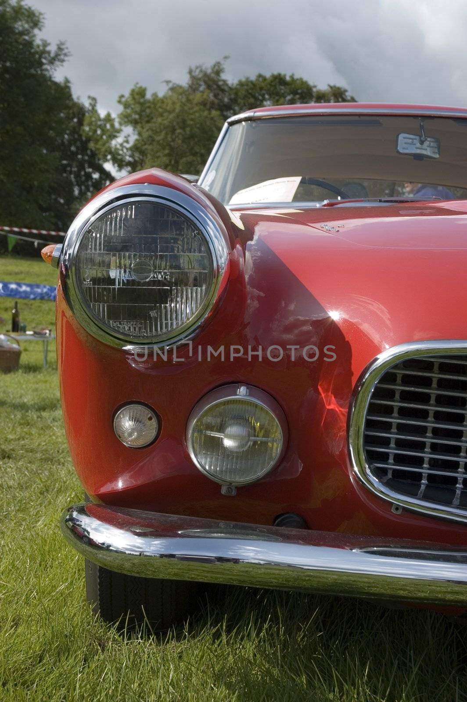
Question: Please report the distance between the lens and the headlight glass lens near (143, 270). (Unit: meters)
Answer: 1.21

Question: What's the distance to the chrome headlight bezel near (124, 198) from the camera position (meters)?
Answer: 1.22

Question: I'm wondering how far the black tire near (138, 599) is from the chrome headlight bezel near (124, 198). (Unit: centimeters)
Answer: 55

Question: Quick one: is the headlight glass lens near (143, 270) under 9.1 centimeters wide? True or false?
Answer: False

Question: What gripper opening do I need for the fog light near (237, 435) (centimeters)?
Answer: 12

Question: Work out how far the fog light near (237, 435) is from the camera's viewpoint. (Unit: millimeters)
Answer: 1210

